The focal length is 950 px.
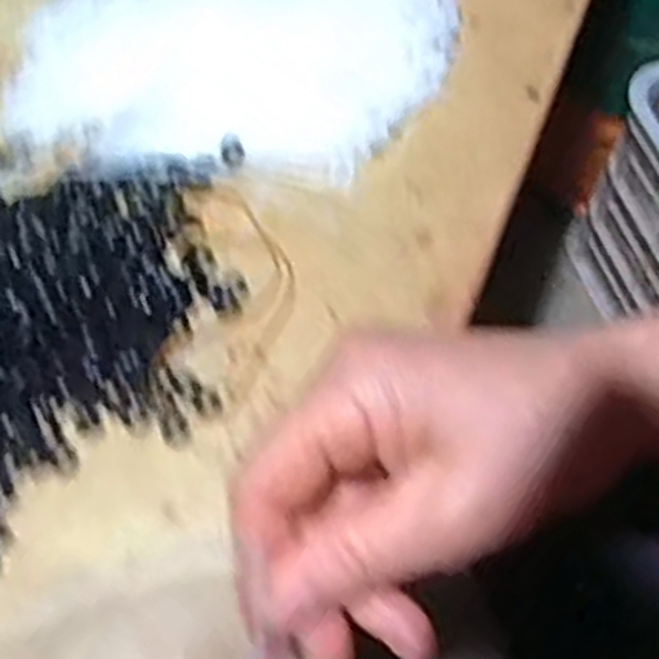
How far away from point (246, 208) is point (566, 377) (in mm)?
180

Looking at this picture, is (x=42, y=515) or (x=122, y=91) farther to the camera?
(x=122, y=91)

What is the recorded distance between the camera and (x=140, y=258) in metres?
0.38

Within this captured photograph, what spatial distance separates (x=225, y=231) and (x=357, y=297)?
6.2cm

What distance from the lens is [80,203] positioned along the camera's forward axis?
0.39 meters

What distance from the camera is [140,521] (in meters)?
0.35

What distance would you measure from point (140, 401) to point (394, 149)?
147mm

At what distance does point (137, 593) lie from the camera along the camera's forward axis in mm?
341

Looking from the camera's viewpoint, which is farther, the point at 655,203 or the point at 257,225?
the point at 655,203

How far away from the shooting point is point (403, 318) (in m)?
0.37

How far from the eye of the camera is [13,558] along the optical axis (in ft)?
1.14

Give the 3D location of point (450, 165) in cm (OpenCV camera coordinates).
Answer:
(5.2, -7.1, 40.2)

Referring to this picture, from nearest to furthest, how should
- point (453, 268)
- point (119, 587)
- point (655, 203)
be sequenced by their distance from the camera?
point (119, 587), point (453, 268), point (655, 203)

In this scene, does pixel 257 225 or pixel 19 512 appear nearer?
pixel 19 512

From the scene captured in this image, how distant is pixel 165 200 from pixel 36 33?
0.359ft

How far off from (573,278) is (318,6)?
31.00 inches

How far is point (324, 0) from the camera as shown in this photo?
43.2 cm

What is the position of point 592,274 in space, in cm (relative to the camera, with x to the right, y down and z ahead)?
(31.5, -6.8, 113.1)

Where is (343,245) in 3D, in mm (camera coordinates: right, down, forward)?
(6, -35, 390)

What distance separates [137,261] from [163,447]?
0.07 metres

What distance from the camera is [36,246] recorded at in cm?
37.7

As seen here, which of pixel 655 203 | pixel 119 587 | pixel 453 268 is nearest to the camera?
pixel 119 587

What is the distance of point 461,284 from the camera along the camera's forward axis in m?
0.38
